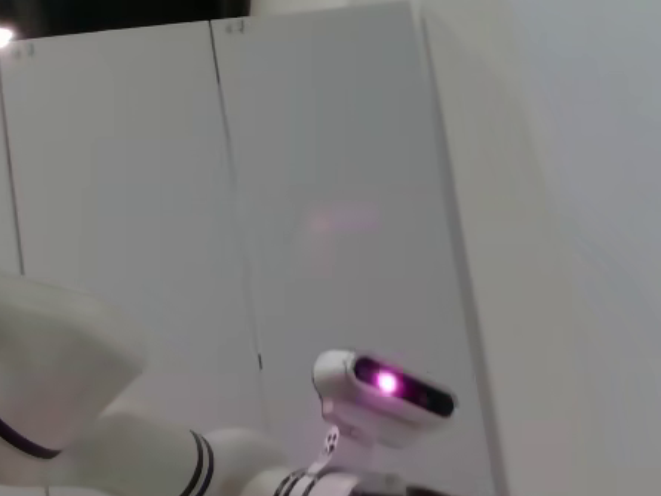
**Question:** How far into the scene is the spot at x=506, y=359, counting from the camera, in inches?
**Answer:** 51.1 in, roughly.

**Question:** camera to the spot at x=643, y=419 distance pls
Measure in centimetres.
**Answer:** Close to 87.8 cm.

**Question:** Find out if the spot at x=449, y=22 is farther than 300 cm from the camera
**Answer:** No

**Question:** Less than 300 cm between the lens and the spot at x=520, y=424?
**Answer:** Yes

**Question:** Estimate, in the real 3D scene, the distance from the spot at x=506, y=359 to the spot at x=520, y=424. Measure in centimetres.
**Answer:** Close to 9.6 cm.

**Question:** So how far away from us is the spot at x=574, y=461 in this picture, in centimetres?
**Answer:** Maybe 108.2 cm.

